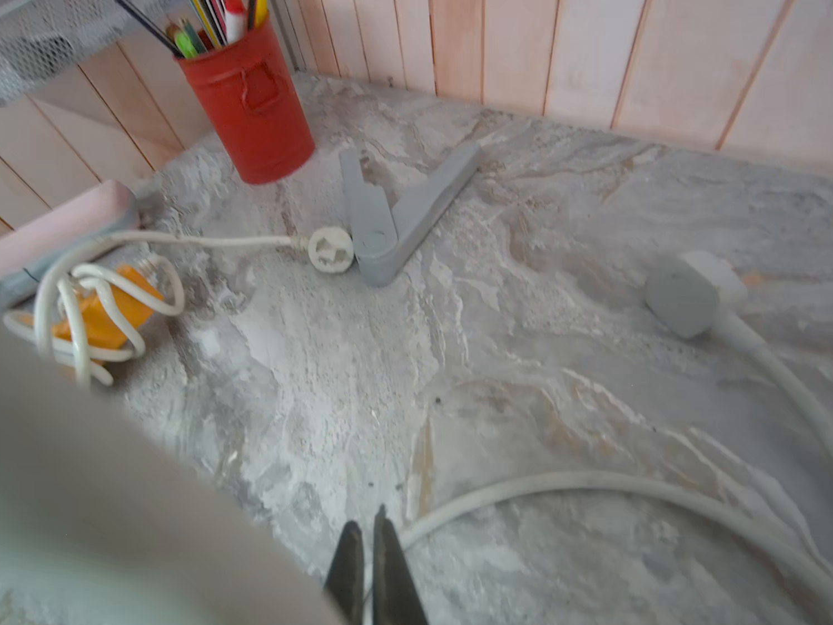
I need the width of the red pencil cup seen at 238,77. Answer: Around 0.084 metres.
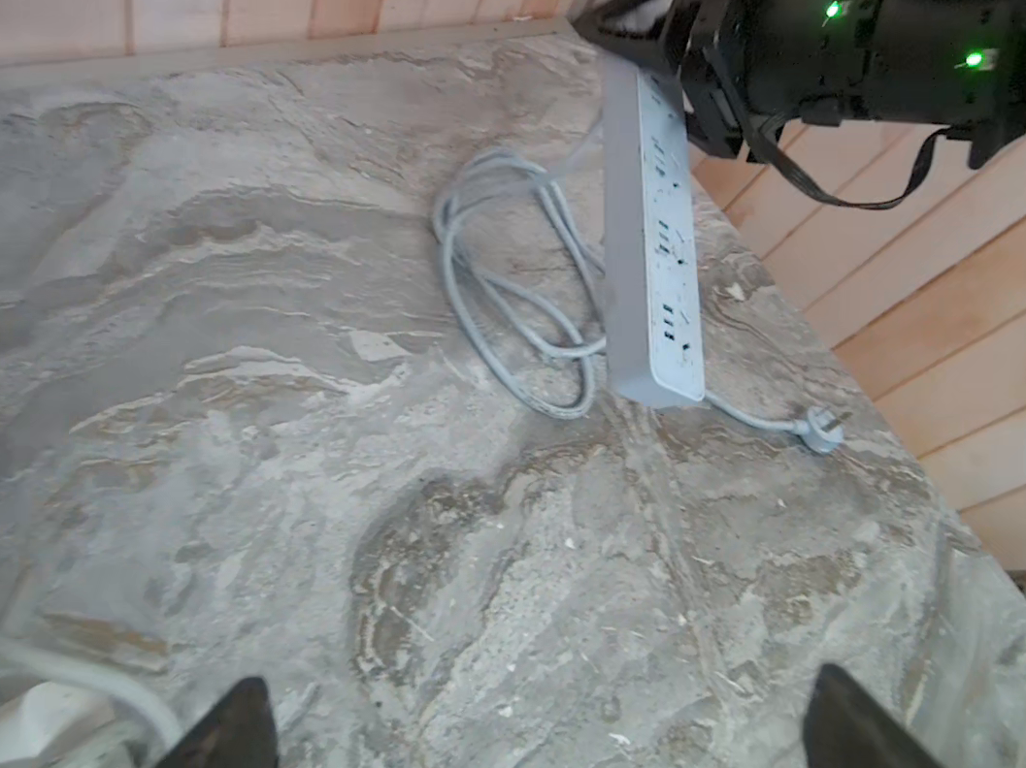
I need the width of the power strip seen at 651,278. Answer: Around 0.045 metres.
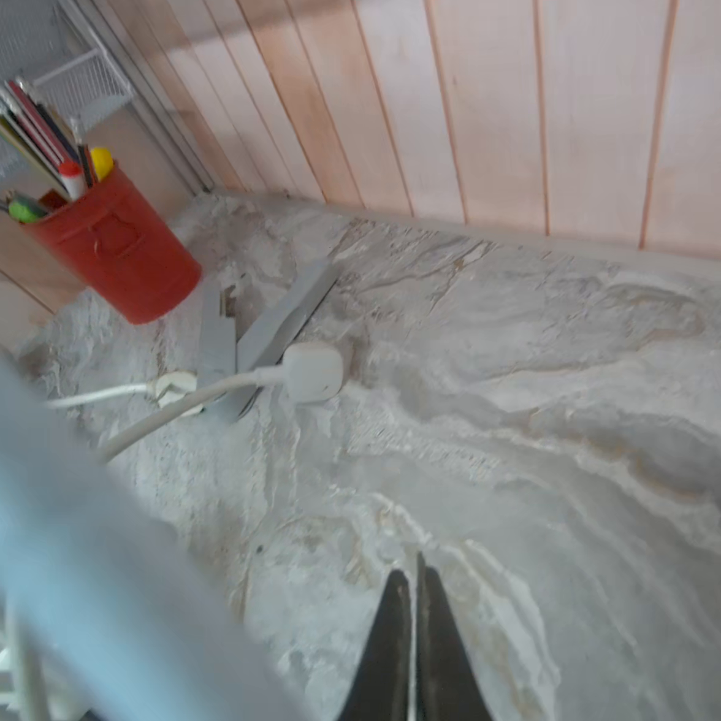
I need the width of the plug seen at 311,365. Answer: Around 0.038 metres.
